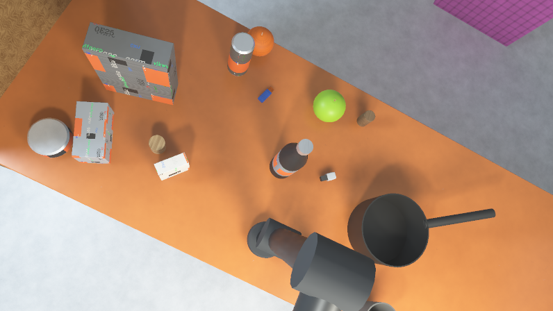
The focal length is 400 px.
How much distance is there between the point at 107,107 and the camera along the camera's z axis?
2.839 ft

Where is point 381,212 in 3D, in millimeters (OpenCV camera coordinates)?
(271, 148, 1015)

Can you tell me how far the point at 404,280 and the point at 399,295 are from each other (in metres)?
0.040

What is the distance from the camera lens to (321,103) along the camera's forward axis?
3.203ft

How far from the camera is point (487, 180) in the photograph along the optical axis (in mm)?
1101

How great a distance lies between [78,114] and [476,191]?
40.21 inches

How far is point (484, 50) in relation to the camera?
2198 mm

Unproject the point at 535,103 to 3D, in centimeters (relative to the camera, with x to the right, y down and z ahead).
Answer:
(143.6, -28.7, 219.3)

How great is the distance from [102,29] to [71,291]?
121.6 cm

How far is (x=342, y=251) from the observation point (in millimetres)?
413

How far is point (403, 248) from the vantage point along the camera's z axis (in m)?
1.007

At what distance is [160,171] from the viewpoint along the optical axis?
33.45 inches

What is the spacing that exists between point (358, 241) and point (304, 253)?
1.744ft

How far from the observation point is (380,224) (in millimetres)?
1008

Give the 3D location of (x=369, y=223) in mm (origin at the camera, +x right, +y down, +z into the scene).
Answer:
(236, 174, 1002)

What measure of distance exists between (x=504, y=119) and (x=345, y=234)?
63.29 inches

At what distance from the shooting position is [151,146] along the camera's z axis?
89.8cm

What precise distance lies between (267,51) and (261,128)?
0.642 feet
